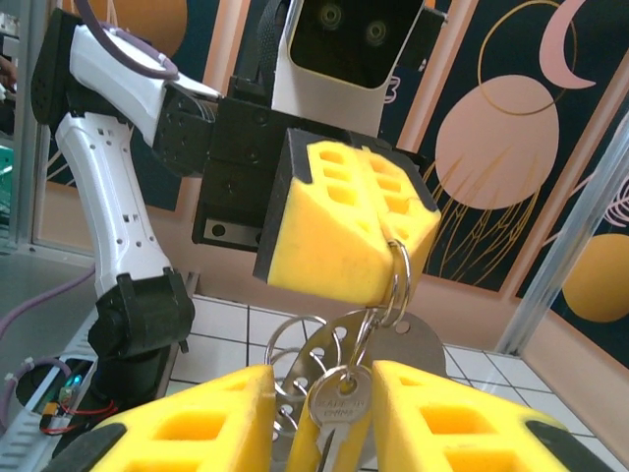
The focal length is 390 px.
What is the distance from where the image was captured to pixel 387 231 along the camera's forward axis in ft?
0.349

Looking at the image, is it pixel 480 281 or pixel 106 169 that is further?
pixel 480 281

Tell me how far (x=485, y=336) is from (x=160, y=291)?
76.7 cm

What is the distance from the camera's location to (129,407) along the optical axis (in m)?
0.412

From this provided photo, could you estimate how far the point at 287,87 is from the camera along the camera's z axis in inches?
6.17

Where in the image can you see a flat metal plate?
(418, 339)

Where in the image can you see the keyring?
(398, 282)

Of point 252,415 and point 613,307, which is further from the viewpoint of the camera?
point 613,307

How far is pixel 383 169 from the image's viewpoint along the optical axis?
14.0 centimetres

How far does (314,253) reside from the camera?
0.107 metres

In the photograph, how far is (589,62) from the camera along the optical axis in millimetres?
694

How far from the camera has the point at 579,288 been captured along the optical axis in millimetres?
790

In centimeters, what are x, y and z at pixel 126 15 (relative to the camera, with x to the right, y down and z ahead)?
(-27.9, -33.3, 57.0)

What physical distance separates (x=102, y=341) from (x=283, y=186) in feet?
1.097

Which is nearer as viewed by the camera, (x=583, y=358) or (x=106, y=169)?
(x=106, y=169)

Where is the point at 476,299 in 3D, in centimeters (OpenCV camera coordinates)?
(35.8, 13.1, 85.4)

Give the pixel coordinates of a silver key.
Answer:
(342, 401)

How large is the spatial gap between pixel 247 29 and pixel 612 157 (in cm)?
72.7

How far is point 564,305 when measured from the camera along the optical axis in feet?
2.675

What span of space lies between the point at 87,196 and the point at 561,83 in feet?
2.588
